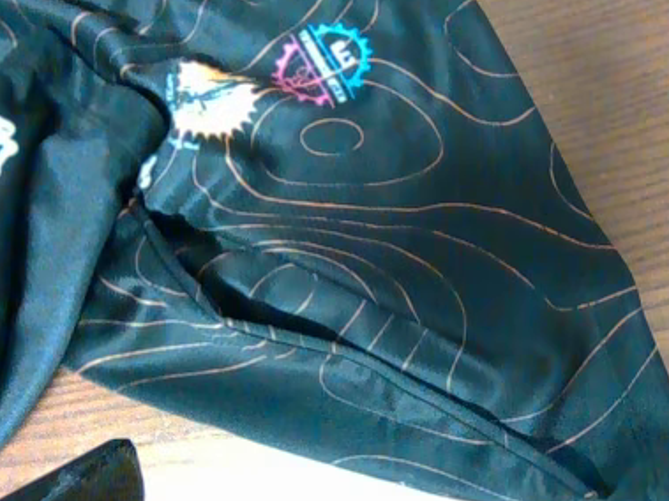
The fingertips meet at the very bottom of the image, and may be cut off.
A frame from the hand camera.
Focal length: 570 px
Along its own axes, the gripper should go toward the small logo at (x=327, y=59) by 3.8 cm left and 5.4 cm up.
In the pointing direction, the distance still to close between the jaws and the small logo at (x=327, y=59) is 18.1 cm.
